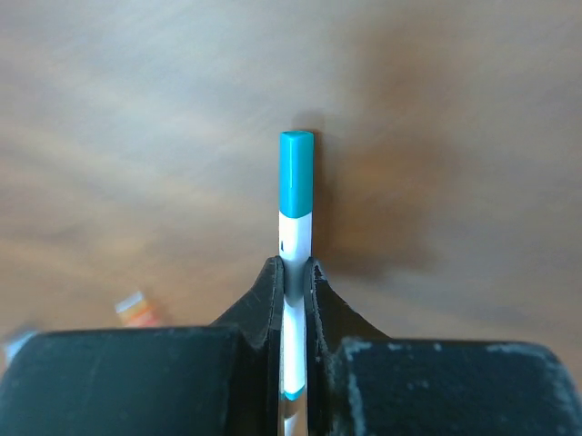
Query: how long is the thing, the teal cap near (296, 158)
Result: 0.030 metres.
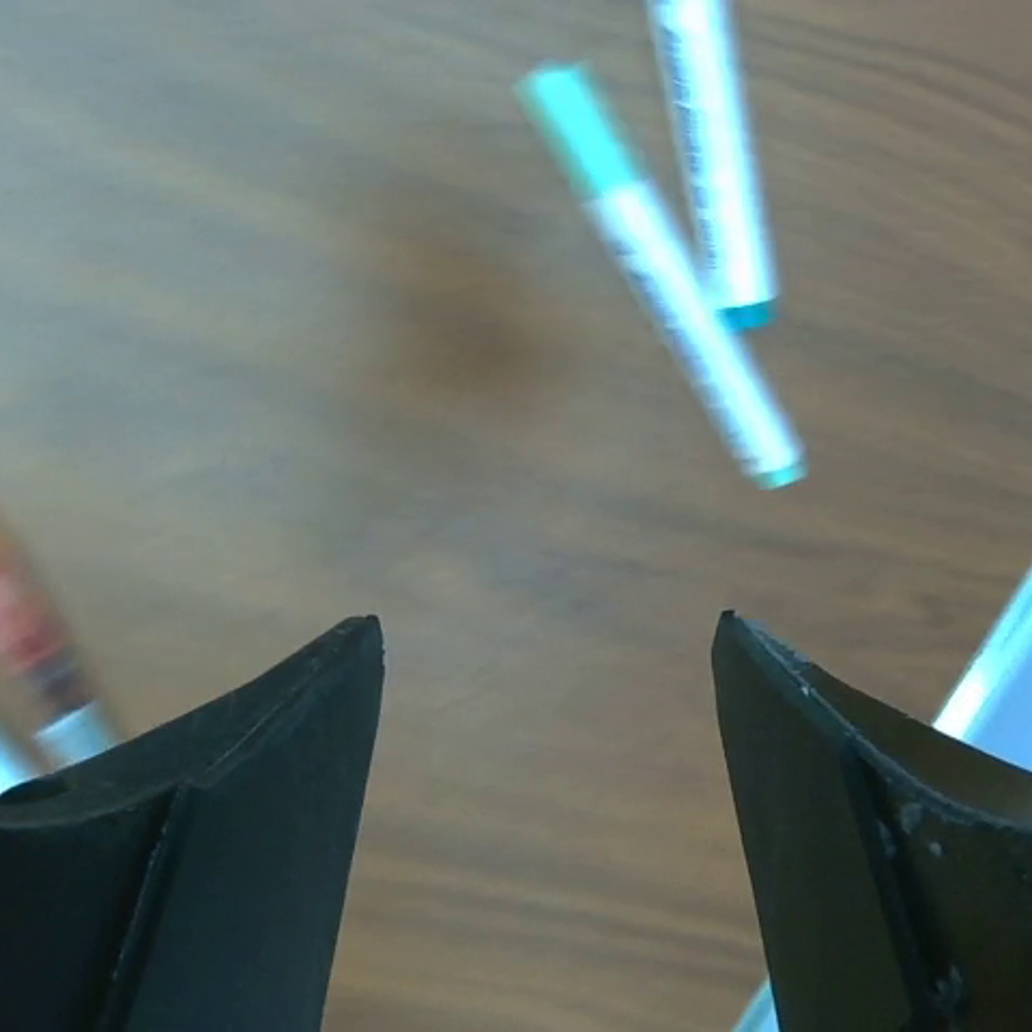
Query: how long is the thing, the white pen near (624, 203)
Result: 0.124 metres.
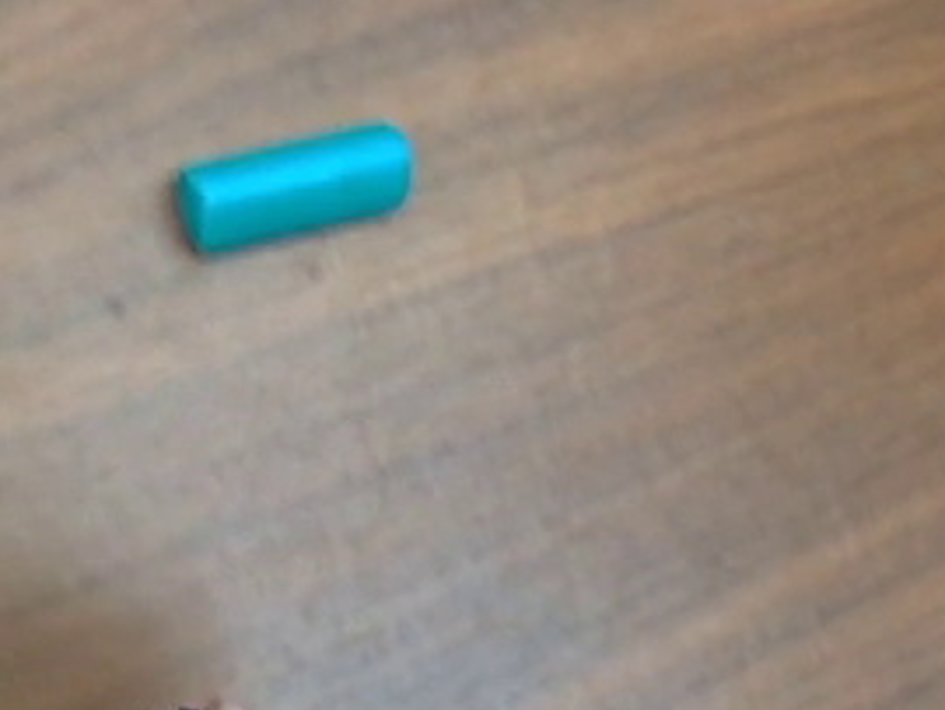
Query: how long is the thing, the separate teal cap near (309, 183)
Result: 0.031 metres.
